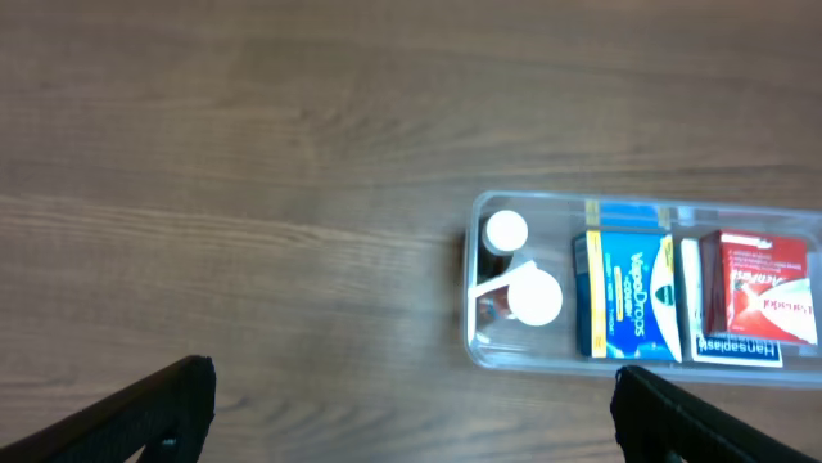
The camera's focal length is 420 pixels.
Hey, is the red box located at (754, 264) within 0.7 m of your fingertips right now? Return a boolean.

true

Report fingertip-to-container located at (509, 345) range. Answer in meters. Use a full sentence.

The gap between the jaw tips and the container located at (509, 345) is about 0.315 m.

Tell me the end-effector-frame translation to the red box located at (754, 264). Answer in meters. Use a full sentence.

Using the gripper's own axes, the move from the fingertips to the red box located at (754, 264) is 0.283 m to the right, 0.101 m down and 0.226 m forward.

